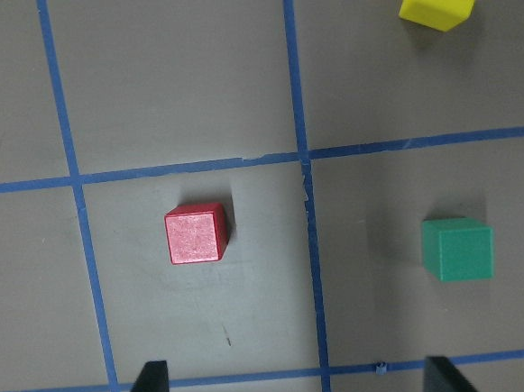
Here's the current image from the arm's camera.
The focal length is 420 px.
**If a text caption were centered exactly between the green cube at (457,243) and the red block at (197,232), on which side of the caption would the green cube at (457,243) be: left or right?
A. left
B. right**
B

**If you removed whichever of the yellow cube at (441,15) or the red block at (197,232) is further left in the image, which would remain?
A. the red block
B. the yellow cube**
B

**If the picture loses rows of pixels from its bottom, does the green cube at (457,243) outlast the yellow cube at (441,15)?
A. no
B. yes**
A

